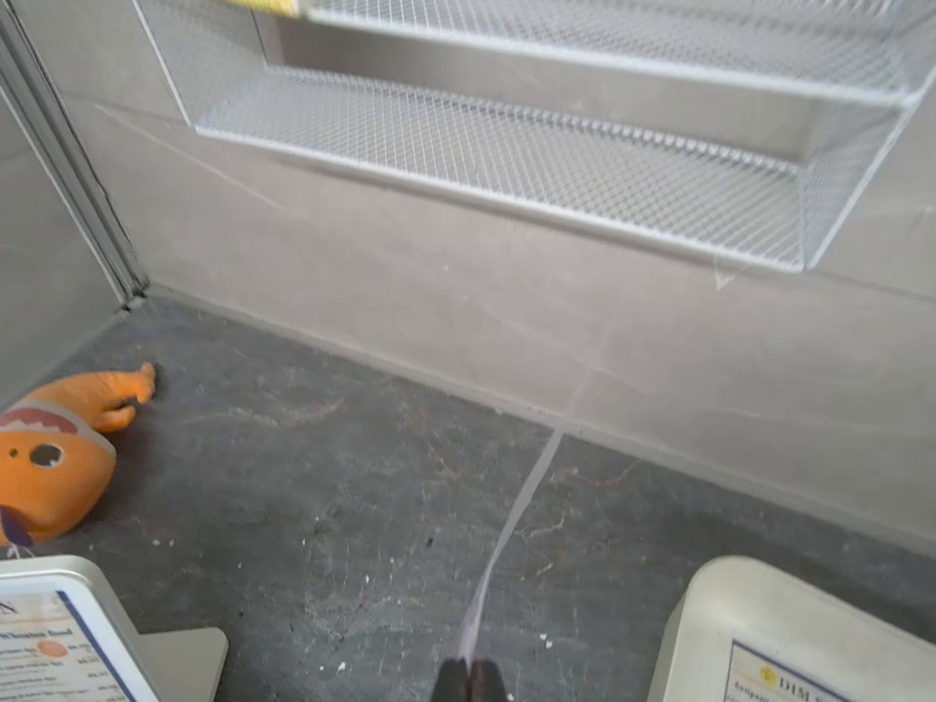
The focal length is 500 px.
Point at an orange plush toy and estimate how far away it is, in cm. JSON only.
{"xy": [23, 480], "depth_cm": 40.5}
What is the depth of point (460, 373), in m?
0.598
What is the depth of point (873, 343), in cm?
40.0
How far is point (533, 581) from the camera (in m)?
0.451
